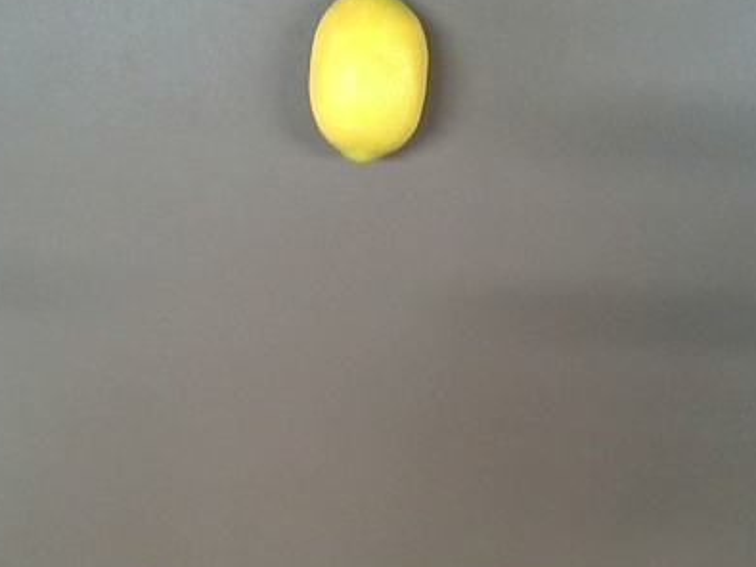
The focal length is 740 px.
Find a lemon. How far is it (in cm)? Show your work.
Location: (368, 45)
Opposite edges: (311, 68), (425, 68)
Size in the image = 425 − 311 = 114 px
Physical size ≈ 5.9 cm
Distance from the camera = focal length × physical size / size in the image = 740 × 5.9 / 114 = 38.3 cm
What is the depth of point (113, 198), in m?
0.45
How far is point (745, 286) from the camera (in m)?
0.46
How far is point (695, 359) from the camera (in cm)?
47.7
